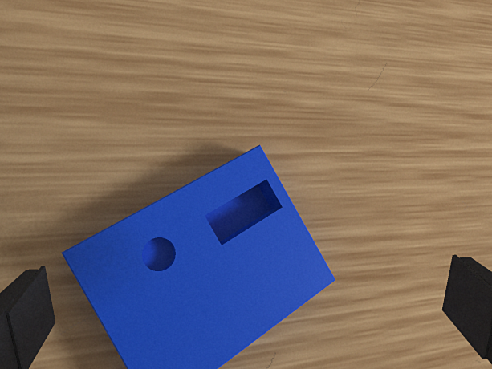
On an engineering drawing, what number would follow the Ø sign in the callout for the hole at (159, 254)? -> 1.2cm.
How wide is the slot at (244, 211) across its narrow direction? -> 1.3cm.
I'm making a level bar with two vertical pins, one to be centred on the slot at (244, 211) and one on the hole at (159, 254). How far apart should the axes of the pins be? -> 3.6cm.
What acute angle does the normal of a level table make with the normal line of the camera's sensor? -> 21°.
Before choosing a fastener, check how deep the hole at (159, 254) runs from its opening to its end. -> 0.5cm.
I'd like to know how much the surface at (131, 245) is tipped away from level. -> 0°.
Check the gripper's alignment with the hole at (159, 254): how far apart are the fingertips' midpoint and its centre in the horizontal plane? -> 1.9cm.
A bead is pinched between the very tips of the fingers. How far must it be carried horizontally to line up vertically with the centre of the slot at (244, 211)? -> 2.8cm.
